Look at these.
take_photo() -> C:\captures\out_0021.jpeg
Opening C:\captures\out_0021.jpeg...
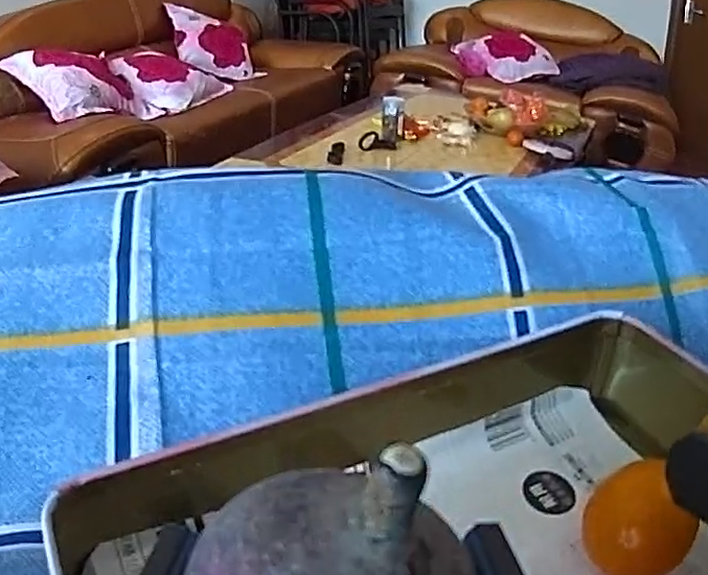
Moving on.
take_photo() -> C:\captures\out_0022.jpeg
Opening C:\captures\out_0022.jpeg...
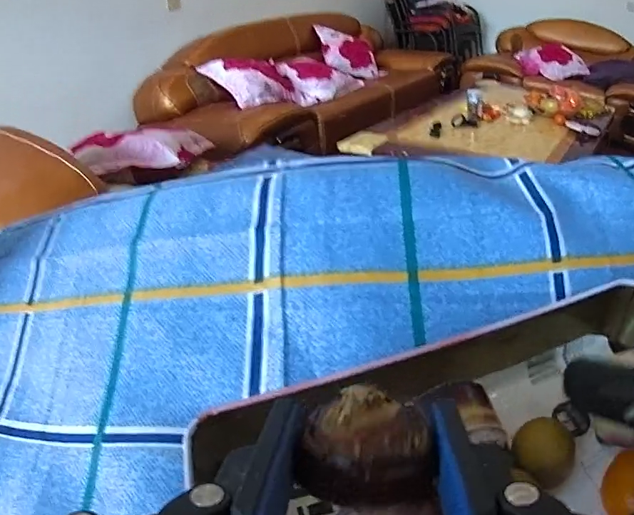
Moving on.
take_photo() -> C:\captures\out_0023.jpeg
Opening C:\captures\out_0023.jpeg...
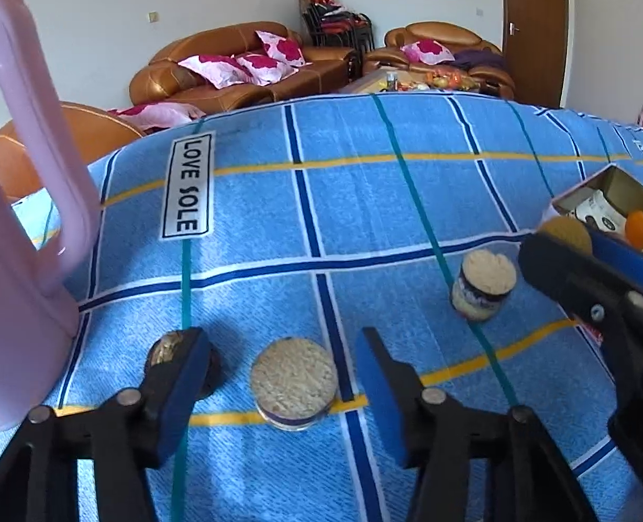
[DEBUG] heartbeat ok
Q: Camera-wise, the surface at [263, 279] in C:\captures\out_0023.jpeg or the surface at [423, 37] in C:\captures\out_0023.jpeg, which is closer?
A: The surface at [263, 279] in C:\captures\out_0023.jpeg.
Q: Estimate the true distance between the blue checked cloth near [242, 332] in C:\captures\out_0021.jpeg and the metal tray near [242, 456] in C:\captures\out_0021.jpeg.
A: Approx. 7.5 cm.
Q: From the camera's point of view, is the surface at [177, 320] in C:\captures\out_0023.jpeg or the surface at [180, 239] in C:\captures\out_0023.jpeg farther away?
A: The surface at [180, 239] in C:\captures\out_0023.jpeg.
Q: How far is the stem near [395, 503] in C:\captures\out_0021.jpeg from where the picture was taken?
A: Approx. 7.9 cm.
